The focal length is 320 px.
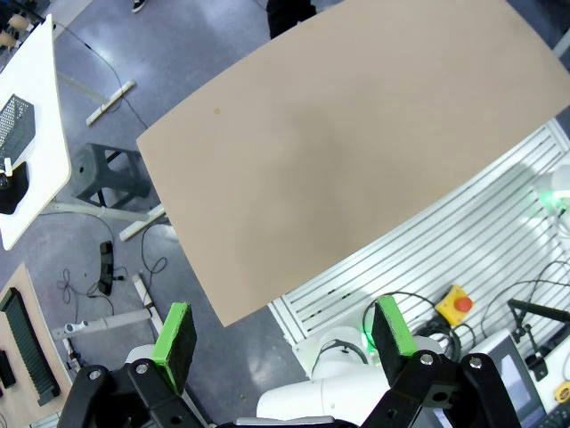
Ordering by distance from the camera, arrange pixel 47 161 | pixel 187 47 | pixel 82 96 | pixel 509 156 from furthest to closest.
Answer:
pixel 82 96 → pixel 187 47 → pixel 47 161 → pixel 509 156

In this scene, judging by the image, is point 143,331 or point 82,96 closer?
point 143,331

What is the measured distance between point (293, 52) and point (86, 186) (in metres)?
1.345

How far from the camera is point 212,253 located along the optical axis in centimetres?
78.4

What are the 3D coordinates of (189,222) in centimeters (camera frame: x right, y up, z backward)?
(-24.5, -0.7, -80.9)

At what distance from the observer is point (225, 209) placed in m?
0.788

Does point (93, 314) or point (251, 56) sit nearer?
point (251, 56)

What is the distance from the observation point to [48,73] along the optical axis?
107.6 cm

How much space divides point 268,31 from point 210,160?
1.428 meters

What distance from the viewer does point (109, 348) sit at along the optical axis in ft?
6.165

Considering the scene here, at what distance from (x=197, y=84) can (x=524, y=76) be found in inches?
70.52

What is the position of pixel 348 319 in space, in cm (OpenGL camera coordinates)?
(17.1, -26.6, -82.4)

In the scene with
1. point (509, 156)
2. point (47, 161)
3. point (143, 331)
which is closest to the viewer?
point (509, 156)

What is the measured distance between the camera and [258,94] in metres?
0.799

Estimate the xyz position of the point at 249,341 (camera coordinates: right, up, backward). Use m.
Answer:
(-0.190, -0.665, -1.685)

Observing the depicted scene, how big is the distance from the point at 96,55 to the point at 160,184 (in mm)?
2260

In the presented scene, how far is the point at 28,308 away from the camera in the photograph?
96.2 cm

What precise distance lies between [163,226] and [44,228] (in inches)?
49.54

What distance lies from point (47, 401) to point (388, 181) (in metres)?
1.397

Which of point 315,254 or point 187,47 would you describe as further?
point 187,47

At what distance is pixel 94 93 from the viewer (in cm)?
185.0

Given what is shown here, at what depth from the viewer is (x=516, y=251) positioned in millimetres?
729

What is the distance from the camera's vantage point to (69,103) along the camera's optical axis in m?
2.204
